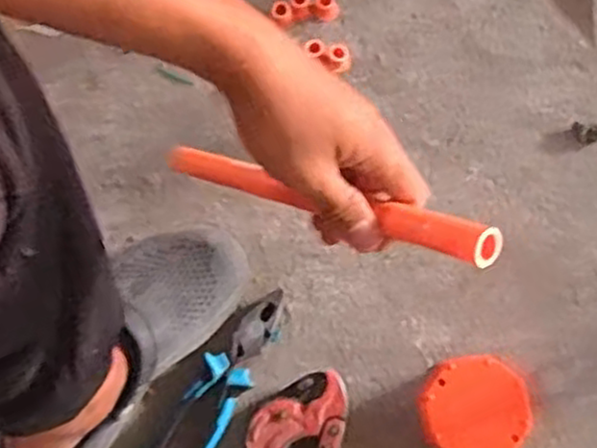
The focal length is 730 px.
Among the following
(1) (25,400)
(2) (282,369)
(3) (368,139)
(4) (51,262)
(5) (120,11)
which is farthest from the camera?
(2) (282,369)

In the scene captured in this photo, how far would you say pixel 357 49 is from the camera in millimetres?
838

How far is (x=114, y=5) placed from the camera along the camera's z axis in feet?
1.086

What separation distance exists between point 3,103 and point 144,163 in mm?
482

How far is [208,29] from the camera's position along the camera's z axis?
0.346 m

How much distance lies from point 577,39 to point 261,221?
419 millimetres

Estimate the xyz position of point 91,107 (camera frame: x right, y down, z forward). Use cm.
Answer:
(-23.2, -13.3, 85.3)

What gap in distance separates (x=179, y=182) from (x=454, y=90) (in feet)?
1.056

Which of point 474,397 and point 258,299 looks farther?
point 258,299

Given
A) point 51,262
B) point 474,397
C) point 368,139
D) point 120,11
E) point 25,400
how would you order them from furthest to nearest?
point 474,397
point 25,400
point 51,262
point 368,139
point 120,11

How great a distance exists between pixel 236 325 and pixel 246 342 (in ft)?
0.086

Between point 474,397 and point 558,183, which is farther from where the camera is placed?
point 558,183

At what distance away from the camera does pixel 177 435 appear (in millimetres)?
746

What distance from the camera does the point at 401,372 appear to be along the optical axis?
2.423 ft

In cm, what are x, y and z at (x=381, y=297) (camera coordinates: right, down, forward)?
(8.7, 7.7, 75.9)

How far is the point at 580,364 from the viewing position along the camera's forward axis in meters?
0.722

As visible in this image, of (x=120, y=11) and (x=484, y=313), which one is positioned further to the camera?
(x=484, y=313)

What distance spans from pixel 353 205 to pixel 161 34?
0.436ft

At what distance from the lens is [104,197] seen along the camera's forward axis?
80.7 cm

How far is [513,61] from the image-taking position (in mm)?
812

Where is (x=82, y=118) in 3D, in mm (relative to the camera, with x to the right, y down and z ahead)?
(-244, -121, 859)

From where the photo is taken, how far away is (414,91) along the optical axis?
0.816 metres

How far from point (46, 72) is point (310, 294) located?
1.259 feet
